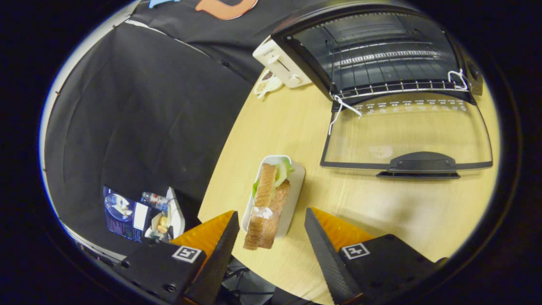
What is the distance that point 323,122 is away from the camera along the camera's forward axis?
298 mm

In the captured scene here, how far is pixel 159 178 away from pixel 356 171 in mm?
999

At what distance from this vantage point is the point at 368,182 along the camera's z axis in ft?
0.604

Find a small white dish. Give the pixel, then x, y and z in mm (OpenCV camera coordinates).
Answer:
(267, 84), at (-12, -264, 493)

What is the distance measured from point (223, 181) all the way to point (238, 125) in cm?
23.8

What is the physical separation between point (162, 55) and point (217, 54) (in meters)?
0.348

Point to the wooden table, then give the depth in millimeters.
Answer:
(383,211), 147 millimeters

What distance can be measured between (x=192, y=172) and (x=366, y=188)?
945 mm

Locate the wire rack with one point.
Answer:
(392, 88)

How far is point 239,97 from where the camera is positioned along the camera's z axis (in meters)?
0.894

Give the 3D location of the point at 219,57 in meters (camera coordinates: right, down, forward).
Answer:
(-0.297, -0.628, 0.715)

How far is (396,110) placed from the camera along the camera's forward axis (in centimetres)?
19.2

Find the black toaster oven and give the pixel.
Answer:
(383,47)

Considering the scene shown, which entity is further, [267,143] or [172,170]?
[172,170]

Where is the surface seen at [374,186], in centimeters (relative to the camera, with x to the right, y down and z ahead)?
(13.9, 5.1, 17.5)

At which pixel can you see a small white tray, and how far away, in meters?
(297, 179), 0.245 meters

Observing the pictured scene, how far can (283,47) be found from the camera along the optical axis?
0.166m

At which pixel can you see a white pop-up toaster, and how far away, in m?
(281, 63), 0.308 m

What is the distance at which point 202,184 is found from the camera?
940mm

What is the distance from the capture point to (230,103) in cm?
88.1

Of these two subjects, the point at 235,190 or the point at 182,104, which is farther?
the point at 182,104

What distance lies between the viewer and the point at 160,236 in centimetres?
55.8

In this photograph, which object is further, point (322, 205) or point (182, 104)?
point (182, 104)
